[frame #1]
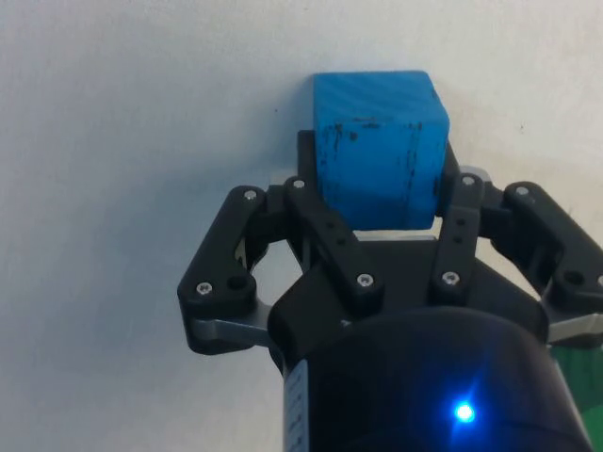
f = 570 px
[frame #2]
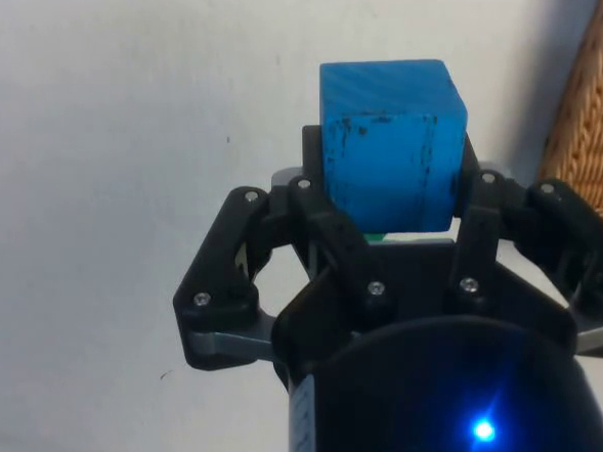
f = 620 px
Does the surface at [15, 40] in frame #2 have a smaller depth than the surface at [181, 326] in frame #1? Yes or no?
No.
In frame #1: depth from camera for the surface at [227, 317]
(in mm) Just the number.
152
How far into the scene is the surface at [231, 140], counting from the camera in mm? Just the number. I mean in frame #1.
268
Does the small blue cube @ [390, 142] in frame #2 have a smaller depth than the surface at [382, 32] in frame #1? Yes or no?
Yes.
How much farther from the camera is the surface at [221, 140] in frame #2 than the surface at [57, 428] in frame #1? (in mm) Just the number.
68
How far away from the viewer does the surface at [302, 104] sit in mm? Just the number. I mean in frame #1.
257
